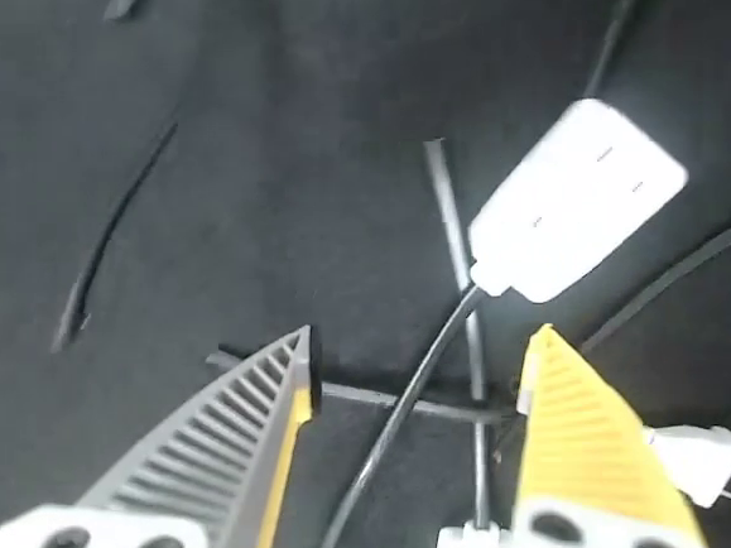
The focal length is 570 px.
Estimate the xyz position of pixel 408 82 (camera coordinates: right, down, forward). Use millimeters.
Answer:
(12, -54, 162)

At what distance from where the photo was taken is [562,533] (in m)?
0.077

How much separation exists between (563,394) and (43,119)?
165mm

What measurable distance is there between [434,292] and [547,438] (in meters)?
0.087

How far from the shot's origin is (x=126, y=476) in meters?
0.084

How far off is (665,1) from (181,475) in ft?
0.527

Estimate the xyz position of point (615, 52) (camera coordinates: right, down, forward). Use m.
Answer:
(0.067, -0.060, 0.156)

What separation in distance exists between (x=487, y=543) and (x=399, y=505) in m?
0.032

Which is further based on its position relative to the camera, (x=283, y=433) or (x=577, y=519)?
(x=283, y=433)

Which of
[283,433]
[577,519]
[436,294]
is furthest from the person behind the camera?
[436,294]

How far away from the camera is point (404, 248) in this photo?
177 mm

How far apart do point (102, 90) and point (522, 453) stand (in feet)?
0.578

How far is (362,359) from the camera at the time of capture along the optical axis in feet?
0.626

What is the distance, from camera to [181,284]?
187 millimetres

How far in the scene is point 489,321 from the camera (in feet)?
0.600

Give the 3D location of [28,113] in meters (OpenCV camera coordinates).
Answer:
(-0.103, -0.049, 0.172)

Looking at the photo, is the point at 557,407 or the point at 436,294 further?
the point at 436,294

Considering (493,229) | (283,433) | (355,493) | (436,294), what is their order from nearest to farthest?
(283,433)
(493,229)
(436,294)
(355,493)

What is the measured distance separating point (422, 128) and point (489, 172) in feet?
0.077

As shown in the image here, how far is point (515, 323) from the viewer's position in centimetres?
18.3

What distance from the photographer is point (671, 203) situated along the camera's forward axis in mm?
168

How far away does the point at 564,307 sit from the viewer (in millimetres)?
180

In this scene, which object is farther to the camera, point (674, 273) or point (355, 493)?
point (355, 493)
